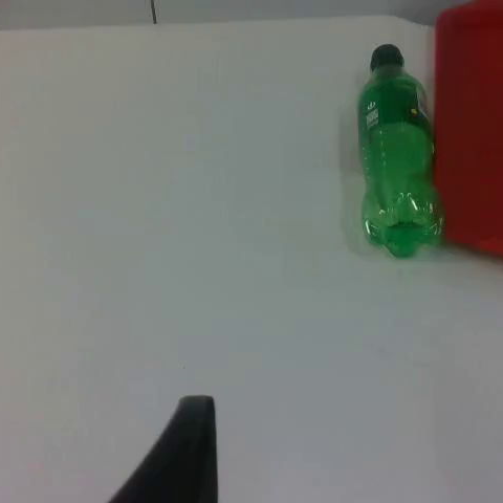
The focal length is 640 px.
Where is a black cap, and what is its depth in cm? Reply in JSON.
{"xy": [388, 55], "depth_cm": 62.3}
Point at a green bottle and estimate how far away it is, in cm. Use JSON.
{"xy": [401, 214], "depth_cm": 48.1}
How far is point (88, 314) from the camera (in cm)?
48.5
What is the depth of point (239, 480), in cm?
40.0
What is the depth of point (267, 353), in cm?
45.7
